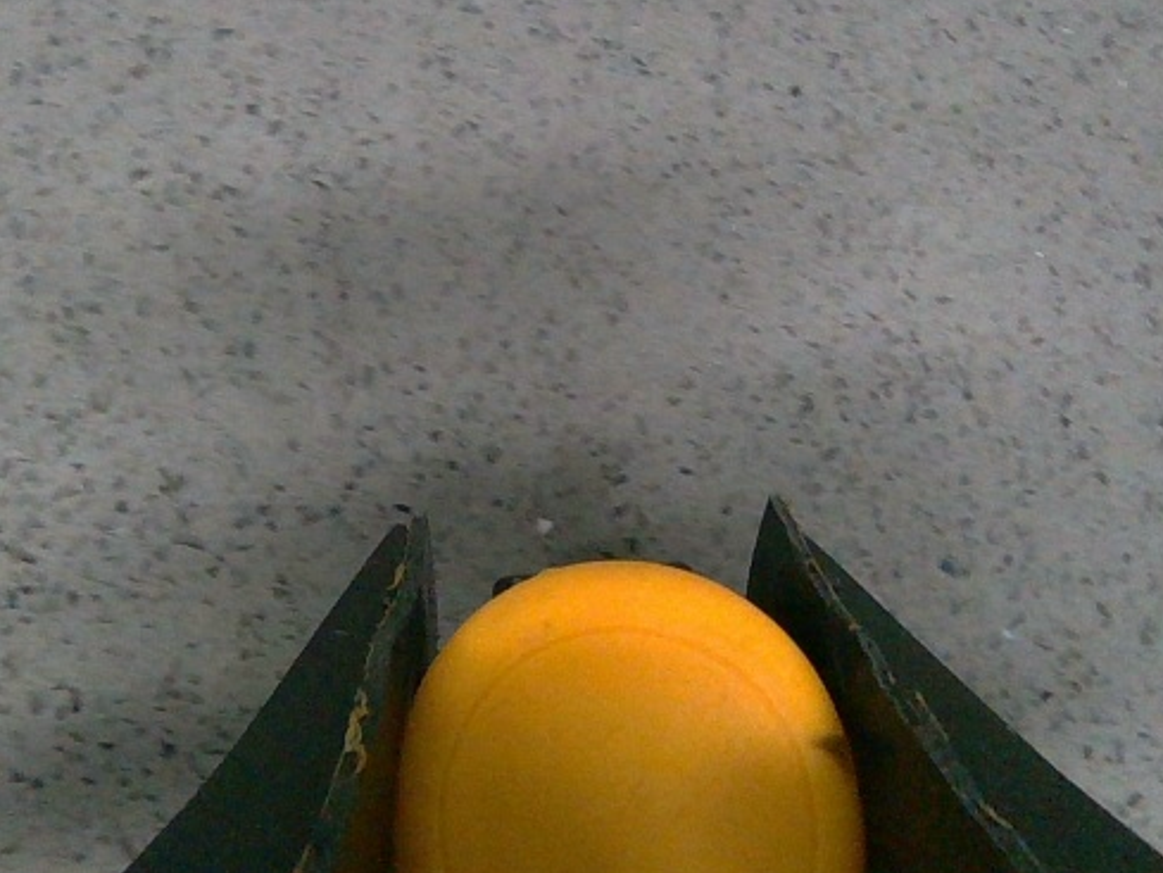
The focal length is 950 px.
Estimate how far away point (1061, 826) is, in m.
0.062
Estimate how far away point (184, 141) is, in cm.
16.5
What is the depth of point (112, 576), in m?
0.142
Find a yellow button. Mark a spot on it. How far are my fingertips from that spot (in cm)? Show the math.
Where the fingertips would meet: pixel (587, 519), depth: about 10.2 cm
Yellow button: pixel (626, 738), depth: about 7.4 cm
Forward = object depth - fingertip depth = 7.4 - 10.2 = -2.8 cm
Right of the fingertips: about 0.0 cm
Down from the fingertips: about 1.2 cm
Straight-line distance = sqrt(forward^2 + right^2 + down^2) = sqrt((-2.8)^2 + 0.0^2 + 1.2^2) = 3.0 cm
